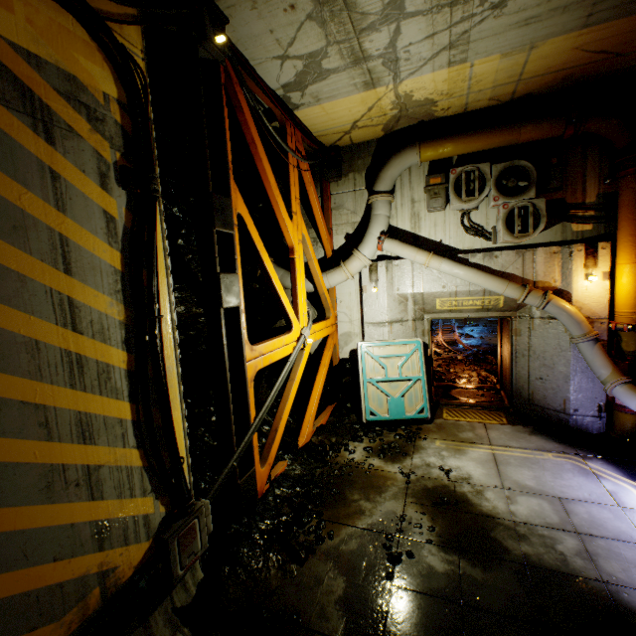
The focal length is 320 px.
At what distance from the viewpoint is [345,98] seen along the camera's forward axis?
628cm

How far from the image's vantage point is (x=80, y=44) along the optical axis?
267 cm

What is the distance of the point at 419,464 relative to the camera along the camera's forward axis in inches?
240

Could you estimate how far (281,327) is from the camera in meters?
9.79

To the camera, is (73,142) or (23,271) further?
(73,142)

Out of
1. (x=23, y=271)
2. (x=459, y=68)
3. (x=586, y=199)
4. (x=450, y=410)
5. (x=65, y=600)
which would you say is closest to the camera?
(x=23, y=271)

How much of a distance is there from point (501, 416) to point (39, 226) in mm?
9085

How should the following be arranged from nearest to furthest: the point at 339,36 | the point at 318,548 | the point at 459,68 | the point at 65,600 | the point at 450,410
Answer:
the point at 65,600 < the point at 318,548 < the point at 339,36 < the point at 459,68 < the point at 450,410

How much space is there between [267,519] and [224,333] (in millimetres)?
2852

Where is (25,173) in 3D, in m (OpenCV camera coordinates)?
(-2.11, -1.04, 2.29)

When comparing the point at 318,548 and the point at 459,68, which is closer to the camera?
the point at 318,548

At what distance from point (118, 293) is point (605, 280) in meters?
8.50

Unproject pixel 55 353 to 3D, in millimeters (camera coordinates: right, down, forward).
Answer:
(-2020, 271, 2443)

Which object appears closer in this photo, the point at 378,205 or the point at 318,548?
the point at 318,548

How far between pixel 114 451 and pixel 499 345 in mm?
9758

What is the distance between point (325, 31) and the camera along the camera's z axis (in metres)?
4.57

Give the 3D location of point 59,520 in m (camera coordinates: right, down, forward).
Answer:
(-1.99, 1.55, 2.44)

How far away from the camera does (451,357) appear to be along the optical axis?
1316cm

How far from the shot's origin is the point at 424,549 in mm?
4191

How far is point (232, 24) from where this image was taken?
435 cm

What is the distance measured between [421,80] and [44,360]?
7.06m

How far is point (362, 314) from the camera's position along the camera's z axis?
8.83m

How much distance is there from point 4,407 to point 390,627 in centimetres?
401
